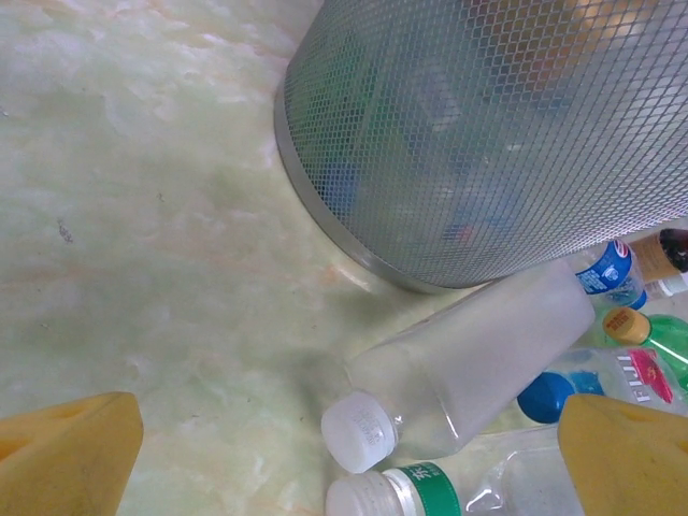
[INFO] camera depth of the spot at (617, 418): 7.3 cm
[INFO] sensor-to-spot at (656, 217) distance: 19.2 cm
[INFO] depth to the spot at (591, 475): 8.0 cm
